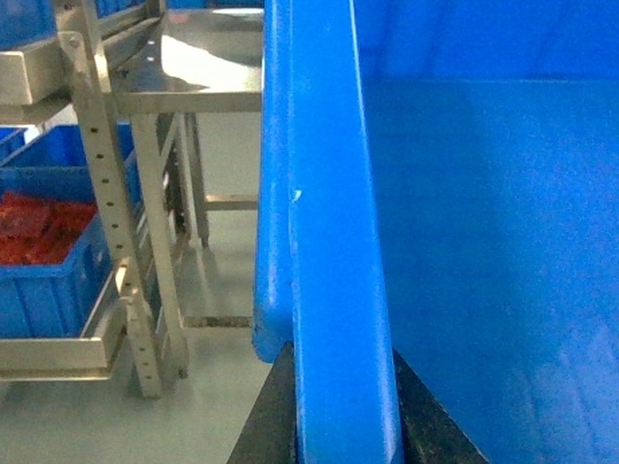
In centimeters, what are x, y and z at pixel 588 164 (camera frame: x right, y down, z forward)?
(15.4, -3.8, 30.6)

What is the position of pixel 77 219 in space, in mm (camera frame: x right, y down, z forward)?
(-567, -32, 1301)

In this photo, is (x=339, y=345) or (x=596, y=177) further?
(x=596, y=177)

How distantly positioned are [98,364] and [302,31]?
3.460 ft

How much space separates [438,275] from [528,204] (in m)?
0.067

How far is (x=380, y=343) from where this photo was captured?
0.080m

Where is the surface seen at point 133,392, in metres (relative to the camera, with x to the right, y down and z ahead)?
(-0.435, 0.398, 1.322)

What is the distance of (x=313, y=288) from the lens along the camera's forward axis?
0.278ft

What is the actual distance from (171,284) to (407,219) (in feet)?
3.301

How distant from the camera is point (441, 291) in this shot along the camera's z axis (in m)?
0.266

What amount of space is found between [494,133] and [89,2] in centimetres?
71.9

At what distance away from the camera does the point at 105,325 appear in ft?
3.454

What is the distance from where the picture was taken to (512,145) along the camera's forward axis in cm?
30.9

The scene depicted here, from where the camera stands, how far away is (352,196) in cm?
9.3

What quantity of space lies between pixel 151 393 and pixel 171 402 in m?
0.055

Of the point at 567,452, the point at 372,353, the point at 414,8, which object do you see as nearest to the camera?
the point at 372,353

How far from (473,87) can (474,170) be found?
2.26 inches

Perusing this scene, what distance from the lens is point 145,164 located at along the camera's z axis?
40.96 inches

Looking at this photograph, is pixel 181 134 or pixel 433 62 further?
pixel 181 134

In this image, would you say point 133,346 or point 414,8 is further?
point 133,346

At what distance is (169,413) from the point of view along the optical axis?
1277mm

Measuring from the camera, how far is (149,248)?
46.31 inches

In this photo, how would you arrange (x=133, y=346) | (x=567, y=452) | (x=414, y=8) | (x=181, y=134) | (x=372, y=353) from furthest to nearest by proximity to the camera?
(x=181, y=134) → (x=133, y=346) → (x=414, y=8) → (x=567, y=452) → (x=372, y=353)
